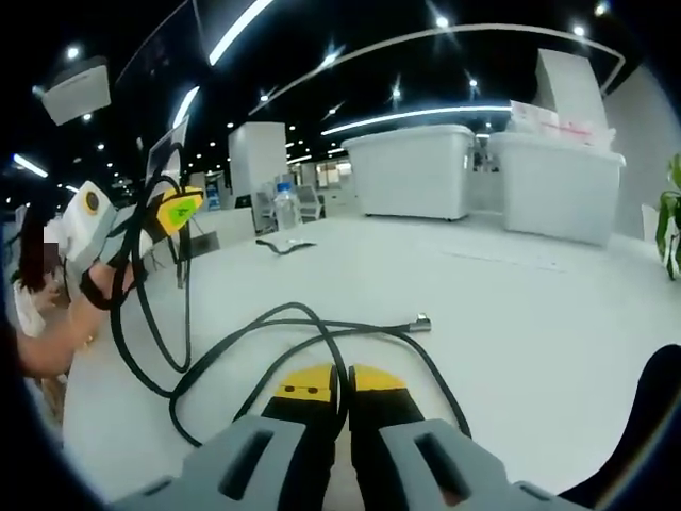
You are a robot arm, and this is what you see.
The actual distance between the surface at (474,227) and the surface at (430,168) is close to 204 mm.
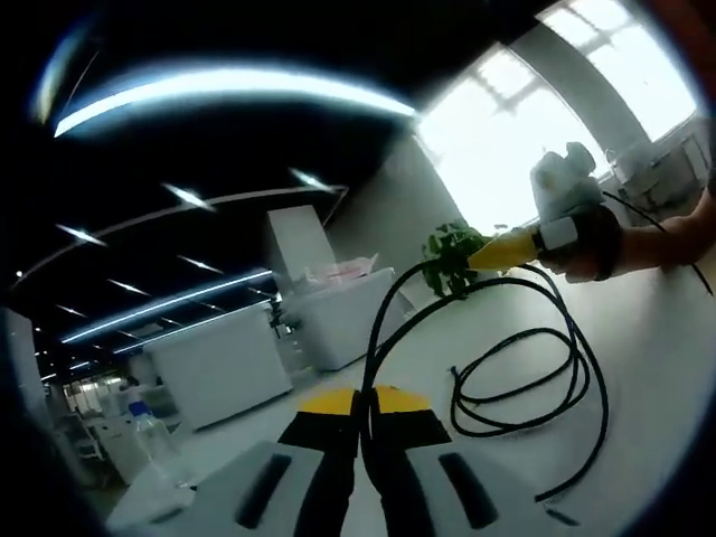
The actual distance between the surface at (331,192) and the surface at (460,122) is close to 2157 mm.
